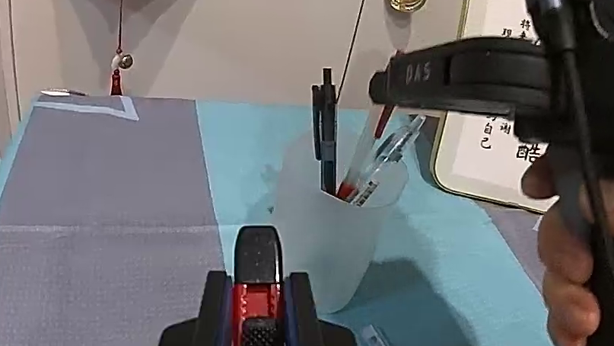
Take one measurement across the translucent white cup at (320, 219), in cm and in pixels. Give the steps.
Real size ≈ 6.4 cm
Edges: (275, 199), (376, 244)
Size in the image = sqrt((376 - 275)^2 + (244 - 199)^2) = 111 px
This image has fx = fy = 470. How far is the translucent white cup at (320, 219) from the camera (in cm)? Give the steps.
Distance = focal length * real size / size in the image = 470 * 6.4 / 111 = 27.1 cm
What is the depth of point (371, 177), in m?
0.274
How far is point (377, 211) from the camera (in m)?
0.245
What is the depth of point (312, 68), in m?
0.716
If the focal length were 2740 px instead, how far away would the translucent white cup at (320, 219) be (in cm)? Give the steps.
Distance = focal length * real size / size in the image = 2740 * 6.4 / 111 = 158.0 cm
